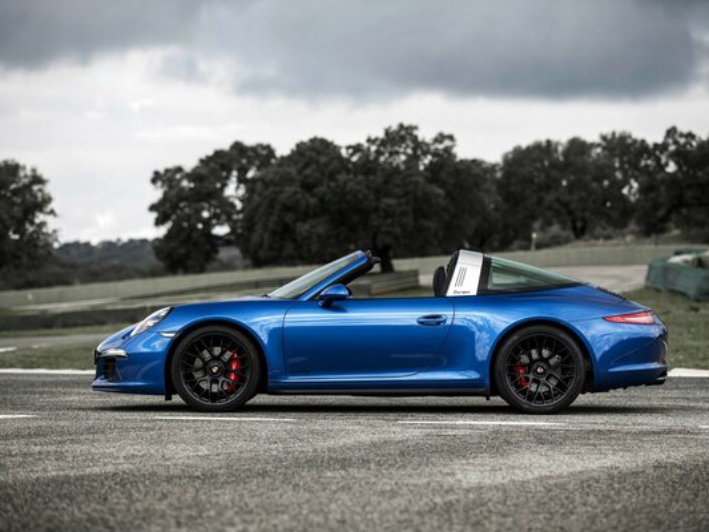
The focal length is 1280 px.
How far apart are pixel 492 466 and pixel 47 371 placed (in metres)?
11.0

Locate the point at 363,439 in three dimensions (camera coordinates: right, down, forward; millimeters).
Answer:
(56, 1042, 7656)

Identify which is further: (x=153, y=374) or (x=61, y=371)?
(x=61, y=371)

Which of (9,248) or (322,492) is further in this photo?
(9,248)

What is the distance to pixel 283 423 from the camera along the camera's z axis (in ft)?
28.3

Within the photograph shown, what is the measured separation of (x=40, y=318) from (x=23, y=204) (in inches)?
1719

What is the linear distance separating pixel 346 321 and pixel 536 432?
2028 millimetres

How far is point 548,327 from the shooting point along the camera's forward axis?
940cm

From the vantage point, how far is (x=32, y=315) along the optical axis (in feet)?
120

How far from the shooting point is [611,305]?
9.64 meters

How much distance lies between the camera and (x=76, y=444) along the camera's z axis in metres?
7.46

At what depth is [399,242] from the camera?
74.6m

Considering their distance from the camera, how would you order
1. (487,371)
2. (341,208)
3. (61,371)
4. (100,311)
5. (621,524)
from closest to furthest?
(621,524) → (487,371) → (61,371) → (100,311) → (341,208)

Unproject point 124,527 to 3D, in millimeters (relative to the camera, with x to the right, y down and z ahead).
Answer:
(-891, 1012, 4950)

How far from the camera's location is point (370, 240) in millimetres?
75369

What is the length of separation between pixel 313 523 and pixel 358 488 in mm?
830

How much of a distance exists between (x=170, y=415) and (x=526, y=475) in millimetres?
3771

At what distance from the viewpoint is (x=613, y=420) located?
29.1 feet

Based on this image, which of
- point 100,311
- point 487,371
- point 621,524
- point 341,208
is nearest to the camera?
point 621,524

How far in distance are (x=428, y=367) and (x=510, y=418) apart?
807 mm

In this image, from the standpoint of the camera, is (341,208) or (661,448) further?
(341,208)

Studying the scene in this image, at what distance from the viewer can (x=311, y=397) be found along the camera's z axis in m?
11.7

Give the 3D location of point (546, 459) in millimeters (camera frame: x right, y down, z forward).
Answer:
(1019, 1029, 6772)
